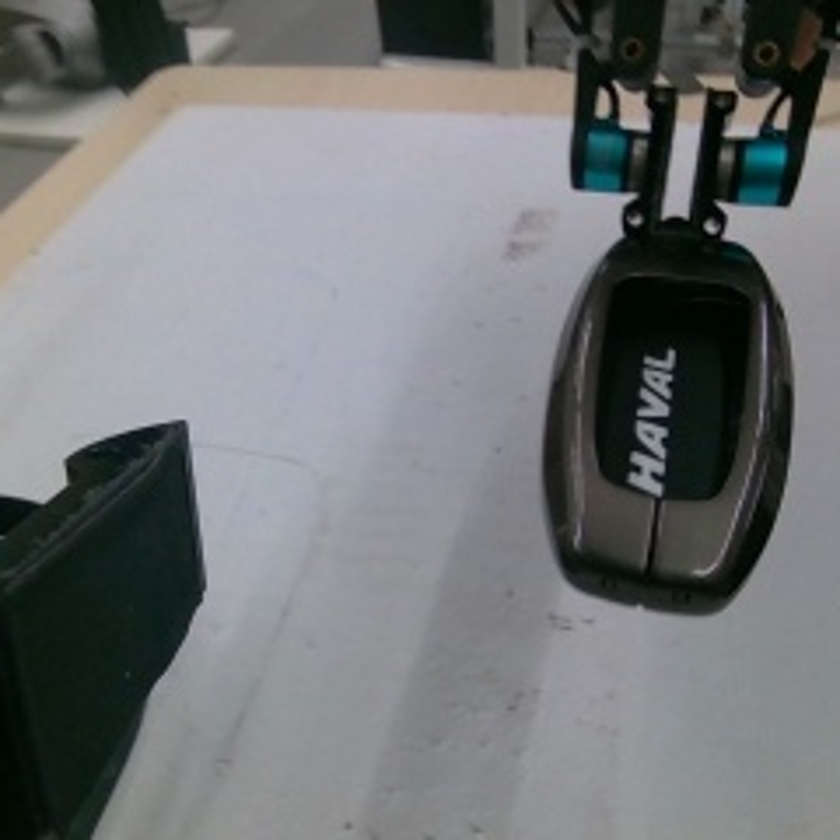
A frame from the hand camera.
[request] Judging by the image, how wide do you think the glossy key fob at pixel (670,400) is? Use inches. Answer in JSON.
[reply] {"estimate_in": 1.6}
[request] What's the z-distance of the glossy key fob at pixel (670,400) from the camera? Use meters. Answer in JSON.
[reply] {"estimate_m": 0.140}
